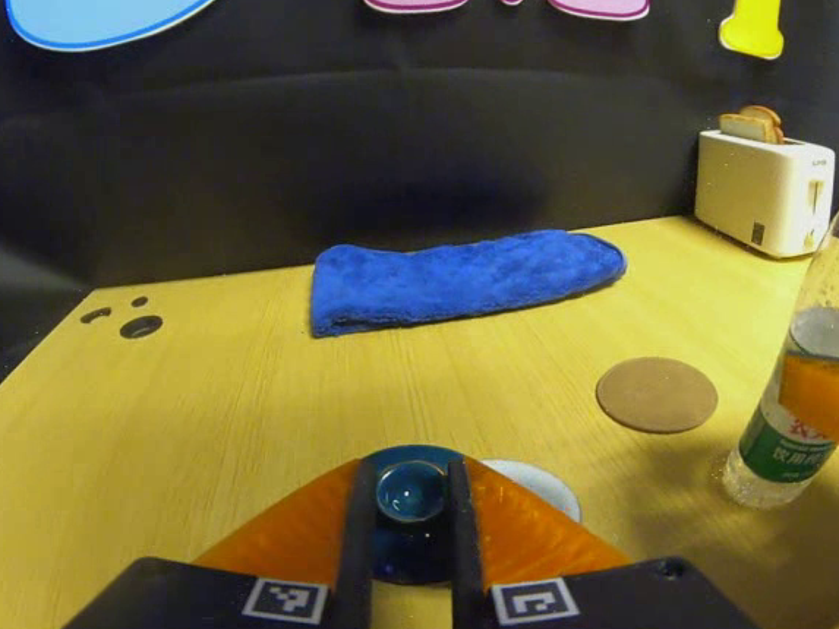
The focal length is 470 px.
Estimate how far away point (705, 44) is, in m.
0.481
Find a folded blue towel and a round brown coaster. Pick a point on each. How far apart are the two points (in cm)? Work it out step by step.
Folded blue towel: pixel (467, 278), depth: about 49.7 cm
Round brown coaster: pixel (656, 395), depth: about 29.4 cm
Offset across the image: about 14.6 cm
Depth offset = 49.7 - 29.4 = 20.3 cm
Distance = sqrt(offset across the image^2 + depth offset^2) = sqrt(14.6^2 + 20.3^2) = 25.0 cm
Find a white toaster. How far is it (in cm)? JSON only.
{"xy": [765, 189], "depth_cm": 45.6}
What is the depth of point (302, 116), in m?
0.471
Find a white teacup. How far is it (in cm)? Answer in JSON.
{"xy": [541, 479], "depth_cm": 19.6}
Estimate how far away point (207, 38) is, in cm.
40.2
